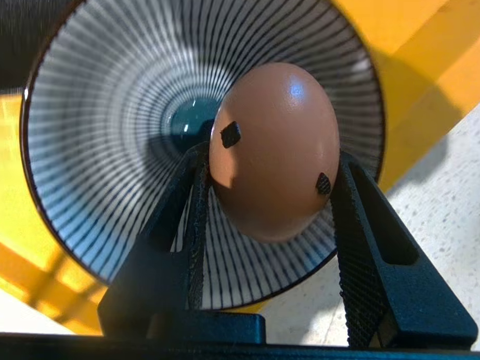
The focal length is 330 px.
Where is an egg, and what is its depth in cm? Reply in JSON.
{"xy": [275, 130], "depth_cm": 8.9}
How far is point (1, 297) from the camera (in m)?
0.18
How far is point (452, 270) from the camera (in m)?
0.22
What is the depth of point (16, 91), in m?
0.14
